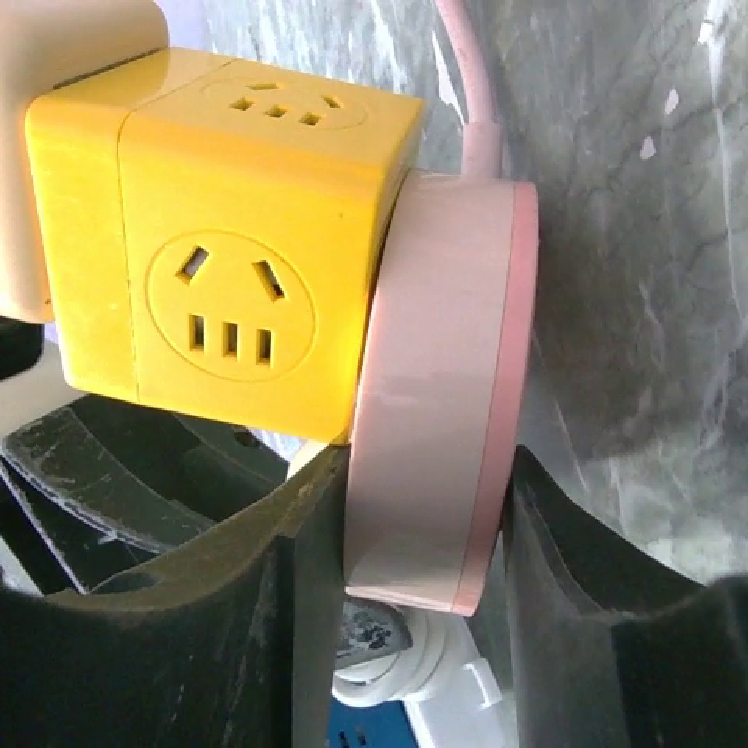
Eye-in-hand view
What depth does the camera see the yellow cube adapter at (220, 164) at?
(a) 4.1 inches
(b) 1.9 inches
(a)
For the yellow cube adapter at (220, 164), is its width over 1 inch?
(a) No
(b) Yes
(b)
